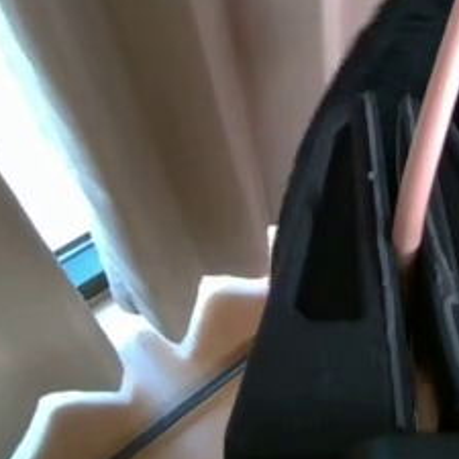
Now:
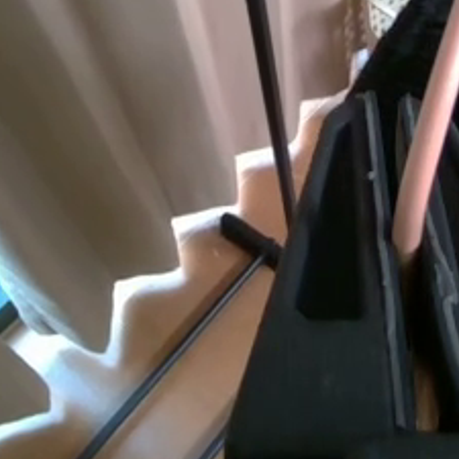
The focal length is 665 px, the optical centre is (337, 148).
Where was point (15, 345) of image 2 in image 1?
[98, 315]
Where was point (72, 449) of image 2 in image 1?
[131, 431]
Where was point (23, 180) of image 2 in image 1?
[144, 165]
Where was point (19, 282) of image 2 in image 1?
[118, 260]
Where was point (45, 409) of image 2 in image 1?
[116, 386]
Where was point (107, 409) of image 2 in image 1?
[171, 399]
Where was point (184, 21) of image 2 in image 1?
[327, 40]
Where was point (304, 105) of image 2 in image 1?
hidden
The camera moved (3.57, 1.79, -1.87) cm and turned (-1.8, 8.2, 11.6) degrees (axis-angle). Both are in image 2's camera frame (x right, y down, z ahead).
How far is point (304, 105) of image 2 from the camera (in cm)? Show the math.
Match in image 1: hidden, so can't triangulate
Estimated depth ≈ 139.5 cm
